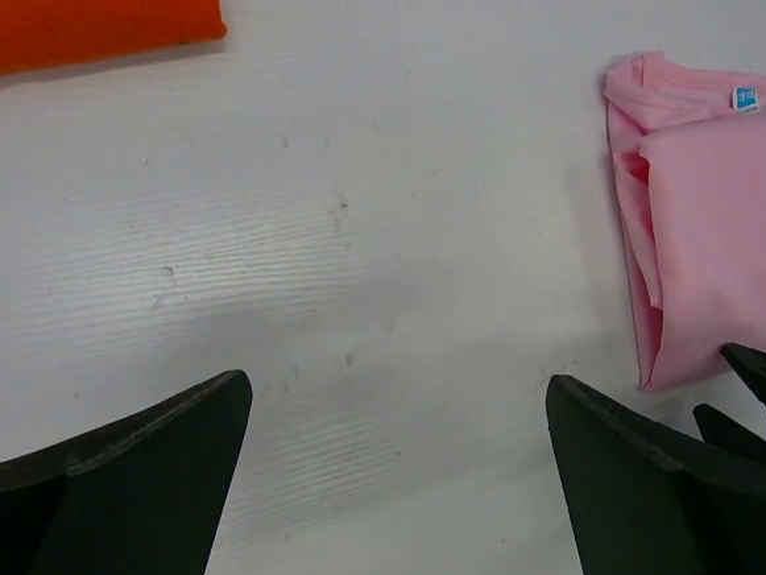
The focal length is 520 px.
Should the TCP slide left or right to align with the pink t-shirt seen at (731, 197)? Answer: Right.
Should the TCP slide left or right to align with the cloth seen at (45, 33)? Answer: Left.
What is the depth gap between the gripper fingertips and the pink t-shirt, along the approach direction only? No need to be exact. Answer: 0.20 m.
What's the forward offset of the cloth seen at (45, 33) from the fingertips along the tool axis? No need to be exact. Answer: 0.15 m.
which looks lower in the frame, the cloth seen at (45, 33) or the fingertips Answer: The fingertips.
